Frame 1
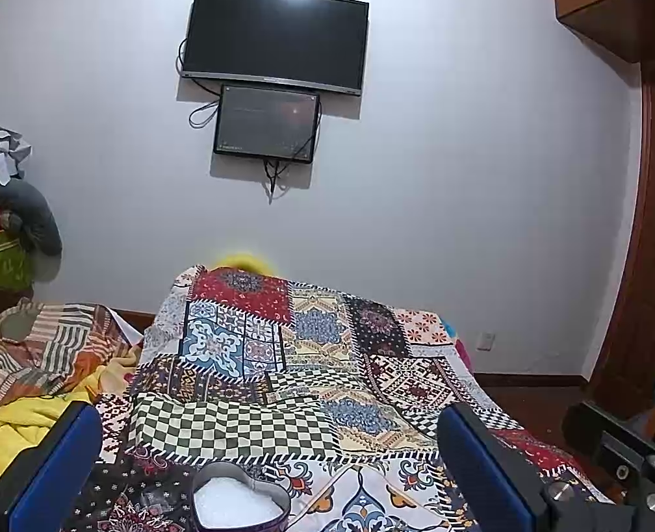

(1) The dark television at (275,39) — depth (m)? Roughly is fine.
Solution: 1.4m.
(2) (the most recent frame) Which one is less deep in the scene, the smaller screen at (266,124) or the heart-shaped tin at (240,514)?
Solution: The heart-shaped tin.
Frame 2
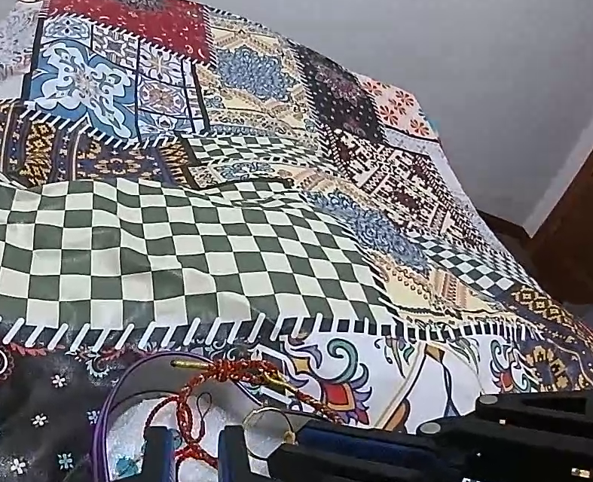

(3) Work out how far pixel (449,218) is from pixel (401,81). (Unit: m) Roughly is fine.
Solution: 1.1m.
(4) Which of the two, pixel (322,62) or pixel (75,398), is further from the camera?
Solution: Pixel (322,62).
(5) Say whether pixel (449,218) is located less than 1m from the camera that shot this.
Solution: Yes.
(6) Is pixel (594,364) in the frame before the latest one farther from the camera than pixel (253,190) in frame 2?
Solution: Yes.
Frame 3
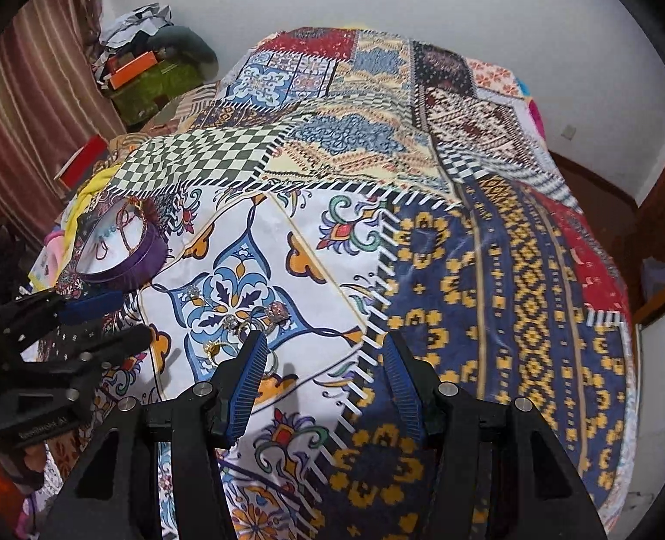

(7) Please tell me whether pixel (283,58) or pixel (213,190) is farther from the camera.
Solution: Pixel (283,58).
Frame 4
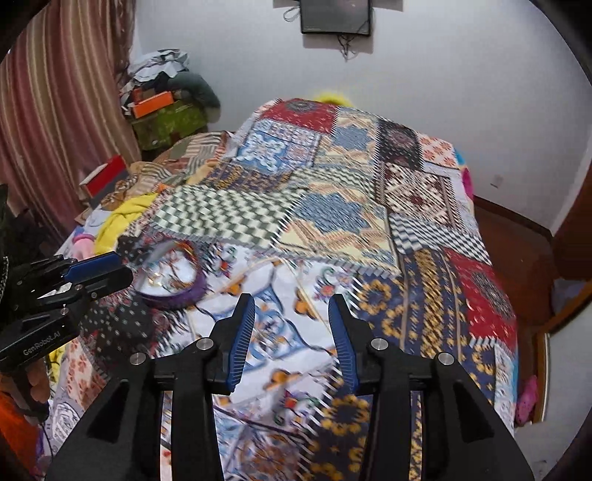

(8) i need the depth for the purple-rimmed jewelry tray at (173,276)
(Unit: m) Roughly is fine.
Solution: 0.3m.
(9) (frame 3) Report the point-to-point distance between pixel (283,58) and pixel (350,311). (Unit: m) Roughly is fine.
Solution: 0.6m.
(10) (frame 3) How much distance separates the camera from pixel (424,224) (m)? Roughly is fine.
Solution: 0.2m.
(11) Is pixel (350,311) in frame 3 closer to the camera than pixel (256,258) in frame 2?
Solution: Yes.
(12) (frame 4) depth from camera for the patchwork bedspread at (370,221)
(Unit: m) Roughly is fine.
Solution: 0.4m.
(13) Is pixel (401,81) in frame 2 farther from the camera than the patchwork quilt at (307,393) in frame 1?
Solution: Yes.
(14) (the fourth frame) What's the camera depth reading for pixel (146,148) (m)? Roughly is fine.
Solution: 1.4m.
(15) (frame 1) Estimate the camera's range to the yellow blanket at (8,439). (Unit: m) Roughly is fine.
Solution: 0.4m.
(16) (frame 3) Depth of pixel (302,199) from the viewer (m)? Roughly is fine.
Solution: 0.2m.
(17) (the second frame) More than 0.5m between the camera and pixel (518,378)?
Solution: No.
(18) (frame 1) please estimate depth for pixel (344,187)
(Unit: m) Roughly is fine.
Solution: 1.7m.
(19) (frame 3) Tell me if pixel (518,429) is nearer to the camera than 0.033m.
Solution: No.
